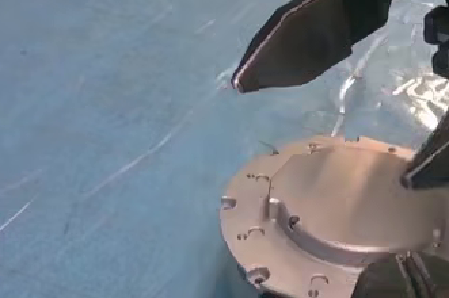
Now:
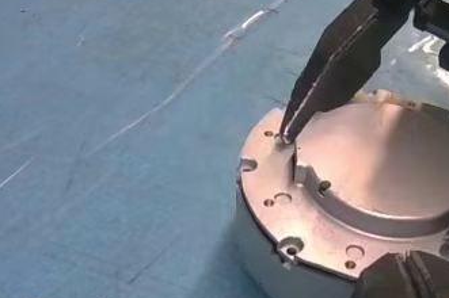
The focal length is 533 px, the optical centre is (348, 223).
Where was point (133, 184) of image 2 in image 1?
[130, 226]
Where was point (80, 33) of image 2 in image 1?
[79, 74]
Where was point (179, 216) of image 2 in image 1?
[174, 257]
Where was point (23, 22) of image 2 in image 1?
[23, 63]
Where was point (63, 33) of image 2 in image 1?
[62, 74]
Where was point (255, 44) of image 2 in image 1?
hidden
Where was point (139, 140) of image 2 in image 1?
[135, 182]
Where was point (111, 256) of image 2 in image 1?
out of view
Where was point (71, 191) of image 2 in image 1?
[70, 233]
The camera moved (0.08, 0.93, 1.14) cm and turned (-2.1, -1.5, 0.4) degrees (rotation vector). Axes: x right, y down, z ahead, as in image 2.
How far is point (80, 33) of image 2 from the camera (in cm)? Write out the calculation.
In image 1: (79, 74)
Lens distortion: too large to triangulate
Depth by eye: about 26.5 cm
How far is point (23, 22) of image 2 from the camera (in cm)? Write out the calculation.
In image 1: (23, 63)
Lens distortion: too large to triangulate
Depth by eye: about 26.6 cm
